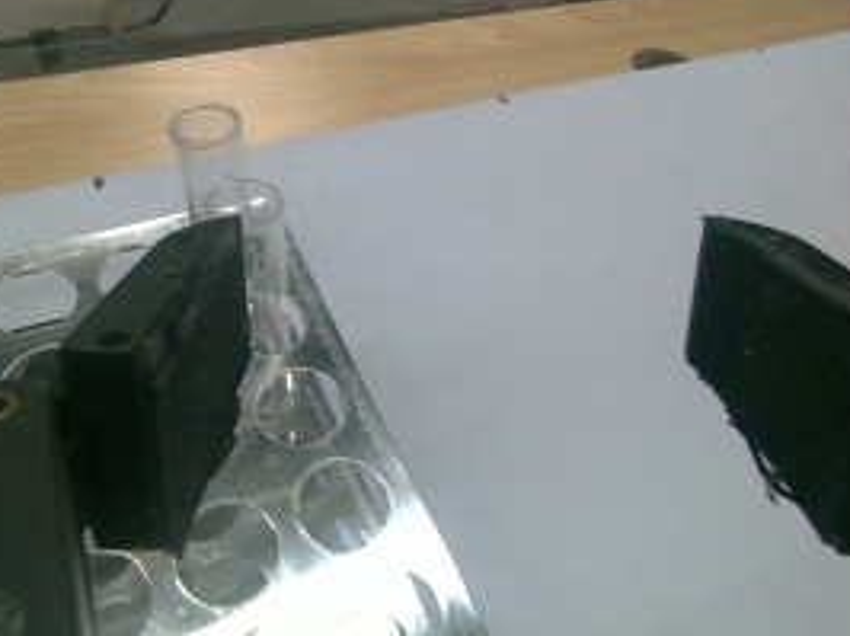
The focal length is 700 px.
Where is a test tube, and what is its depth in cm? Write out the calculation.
Pixel: (202, 126)
Edges: (181, 166), (243, 151)
Apparent size = √((243 - 181)² + (166 - 151)²) = 64 px
Real size ≈ 1.4 cm
Distance from the camera = focal length · real size / apparent size = 700 · 1.4 / 64 = 15.3 cm
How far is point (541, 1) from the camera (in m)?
1.837
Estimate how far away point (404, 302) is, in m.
0.266
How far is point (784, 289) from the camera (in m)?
0.084
